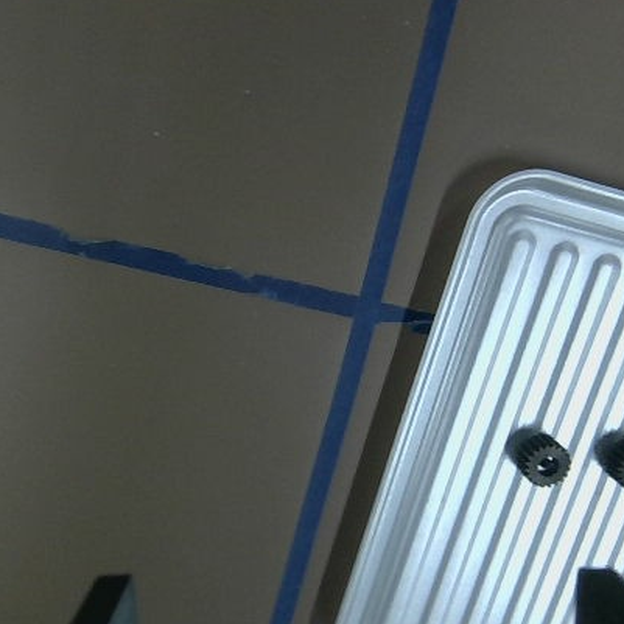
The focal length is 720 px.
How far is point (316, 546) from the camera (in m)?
0.34
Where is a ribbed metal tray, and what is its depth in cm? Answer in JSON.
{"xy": [602, 310], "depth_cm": 31.8}
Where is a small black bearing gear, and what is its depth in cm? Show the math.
Position in the image: (537, 455)
Edge pixels: (515, 433), (561, 479)
Apparent size = sqrt((561 - 515)^2 + (479 - 433)^2) = 65 px
Actual size ≈ 2.8 cm
Depth = focal length * actual size / apparent size = 720 * 2.8 / 65 = 31.0 cm
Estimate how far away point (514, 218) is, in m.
0.31
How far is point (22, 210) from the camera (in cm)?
29.5
